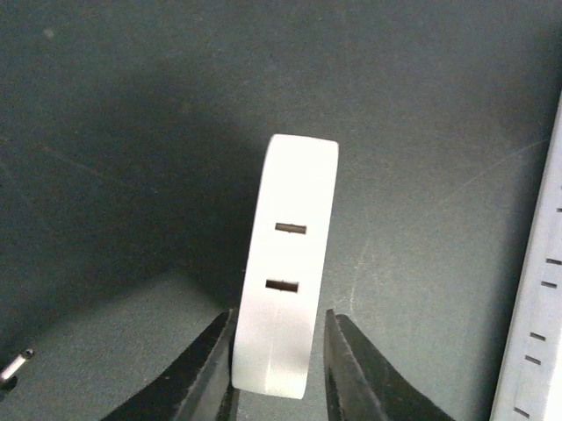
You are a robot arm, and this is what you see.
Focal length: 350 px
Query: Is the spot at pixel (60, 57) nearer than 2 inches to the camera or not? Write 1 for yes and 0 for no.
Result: 0
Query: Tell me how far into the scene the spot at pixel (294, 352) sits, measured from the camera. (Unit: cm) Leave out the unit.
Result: 7.5
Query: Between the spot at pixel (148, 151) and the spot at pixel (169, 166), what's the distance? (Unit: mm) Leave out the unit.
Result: 8
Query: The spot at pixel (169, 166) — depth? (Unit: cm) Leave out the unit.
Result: 11.4
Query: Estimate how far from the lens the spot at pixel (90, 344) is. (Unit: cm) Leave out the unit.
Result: 10.8
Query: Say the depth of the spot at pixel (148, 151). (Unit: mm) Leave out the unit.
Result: 111
